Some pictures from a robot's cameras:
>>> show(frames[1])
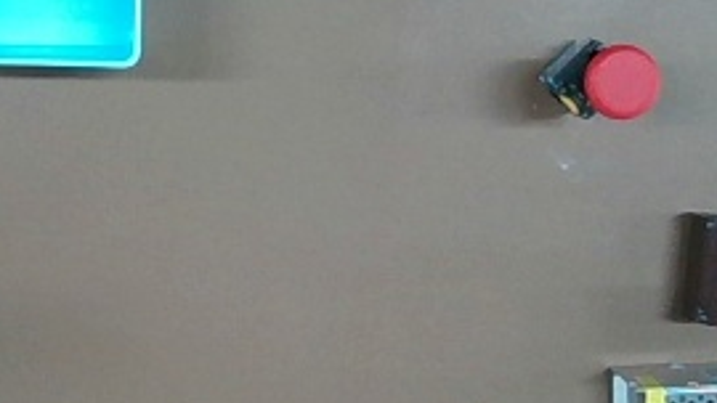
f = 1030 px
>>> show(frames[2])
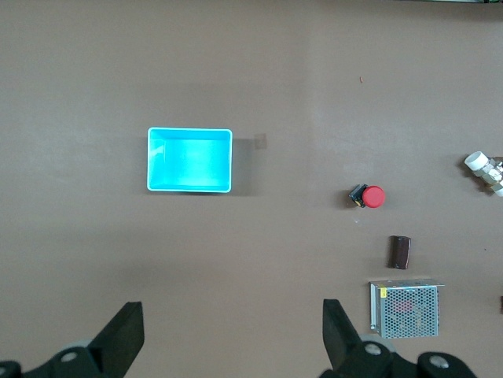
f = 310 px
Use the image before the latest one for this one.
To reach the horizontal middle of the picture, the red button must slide left.
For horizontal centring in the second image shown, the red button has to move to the left.
